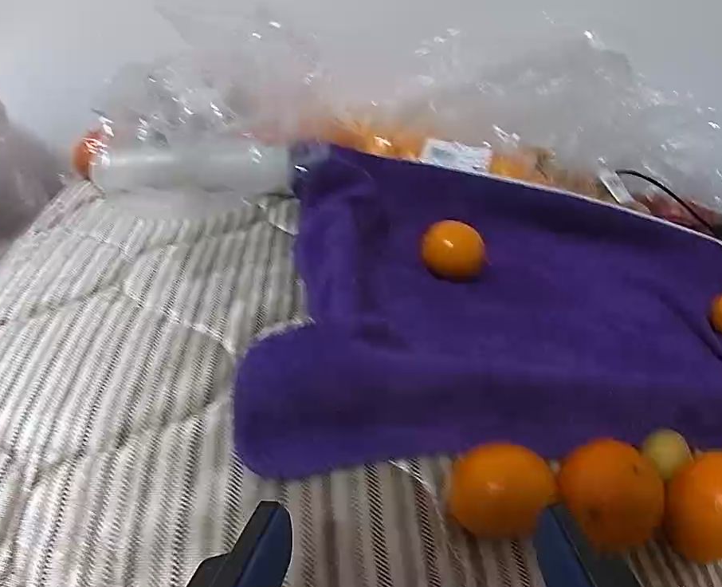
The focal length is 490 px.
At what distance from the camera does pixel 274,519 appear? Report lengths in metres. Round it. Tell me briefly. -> Along the camera's viewing axis, pixel 274,519 is 0.10 meters out.
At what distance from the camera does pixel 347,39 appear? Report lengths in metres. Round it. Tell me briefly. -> Along the camera's viewing axis, pixel 347,39 is 0.44 meters out.
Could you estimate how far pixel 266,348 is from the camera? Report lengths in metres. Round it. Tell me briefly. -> The distance from the camera to pixel 266,348 is 0.17 meters.
